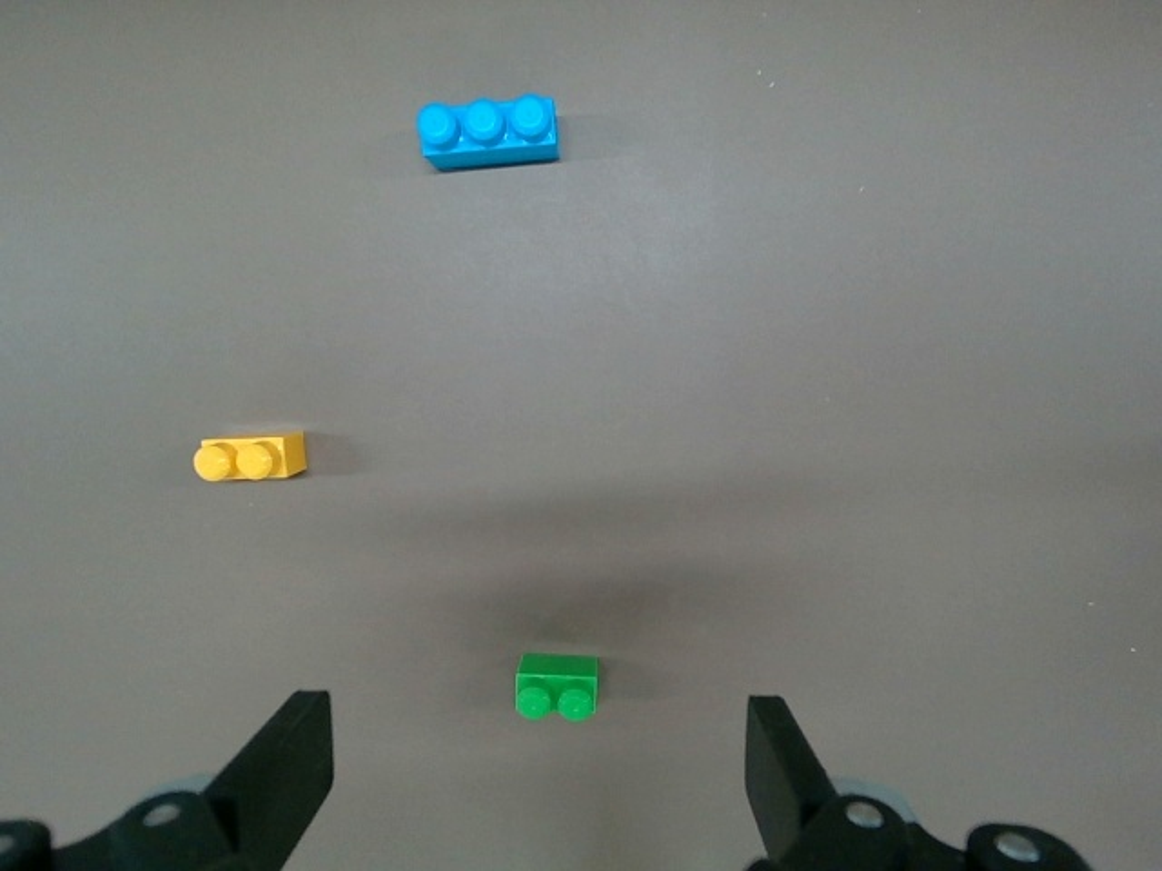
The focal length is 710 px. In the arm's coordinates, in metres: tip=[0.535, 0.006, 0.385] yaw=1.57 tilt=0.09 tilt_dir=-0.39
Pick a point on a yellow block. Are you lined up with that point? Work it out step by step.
Yellow block: at (244, 458)
Where the gripper would land: (590, 438)
Error right in the picture ≈ -0.250 m
Error up in the picture ≈ -0.001 m
Picture right, in the arm's axes = (cos(yaw), sin(yaw)) = (cos(1.57), sin(1.57)) = (0.001, 1.000)
Picture up, in the arm's axes = (-sin(yaw), cos(yaw)) = (-1.000, 0.001)
Move = error right * picture right + error up * picture up = -0.250 * (0.001, 1.000) + (-0.001) * (-1.000, 0.001) = (0.001, -0.250) m
Target = tip + move = (0.535, 0.006) + (0.001, -0.250) = (0.536, -0.244) m
Distance to move = sqrt(0.001^2 + (-0.250)^2) = 0.250 m
Lined up (within 0.02 m)? 0.250 >= 0.02, so no
